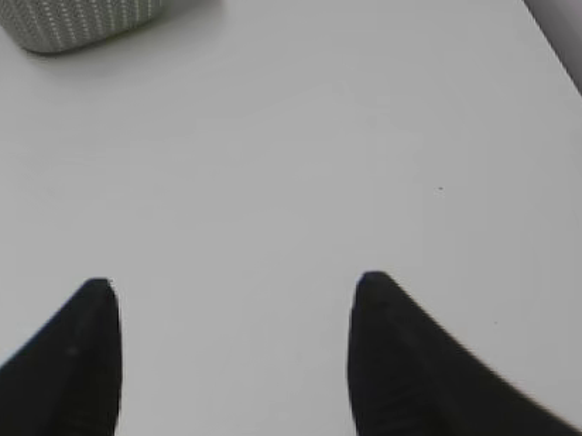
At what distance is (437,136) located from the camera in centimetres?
44.4

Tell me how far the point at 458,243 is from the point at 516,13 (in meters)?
0.206

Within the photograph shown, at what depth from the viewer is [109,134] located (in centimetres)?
44.4

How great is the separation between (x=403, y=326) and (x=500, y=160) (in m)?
0.355

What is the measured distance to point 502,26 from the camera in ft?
1.643

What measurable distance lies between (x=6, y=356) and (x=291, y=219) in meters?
0.172

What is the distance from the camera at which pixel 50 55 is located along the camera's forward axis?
487 mm

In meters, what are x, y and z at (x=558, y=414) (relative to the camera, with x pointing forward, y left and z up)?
(0.347, -0.127, -0.093)

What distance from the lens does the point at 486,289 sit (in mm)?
383

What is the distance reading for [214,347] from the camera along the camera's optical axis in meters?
0.362

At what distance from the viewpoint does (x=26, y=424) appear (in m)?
0.075

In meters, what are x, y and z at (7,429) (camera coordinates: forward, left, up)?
(0.074, 0.030, -0.023)

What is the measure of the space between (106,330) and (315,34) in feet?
1.384

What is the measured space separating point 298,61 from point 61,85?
0.545 feet

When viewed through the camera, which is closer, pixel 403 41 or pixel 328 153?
pixel 328 153

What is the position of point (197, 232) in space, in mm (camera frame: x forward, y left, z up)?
(401, 55, -8)

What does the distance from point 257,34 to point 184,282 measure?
0.683 feet

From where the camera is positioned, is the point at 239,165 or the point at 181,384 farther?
the point at 239,165

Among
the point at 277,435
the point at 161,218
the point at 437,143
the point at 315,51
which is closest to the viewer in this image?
the point at 277,435

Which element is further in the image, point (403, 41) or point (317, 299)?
point (403, 41)

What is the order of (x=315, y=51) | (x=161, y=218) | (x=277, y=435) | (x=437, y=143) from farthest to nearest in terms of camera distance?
(x=315, y=51), (x=437, y=143), (x=161, y=218), (x=277, y=435)

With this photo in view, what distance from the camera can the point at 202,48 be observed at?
1.607 ft

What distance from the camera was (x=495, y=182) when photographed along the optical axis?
0.423m
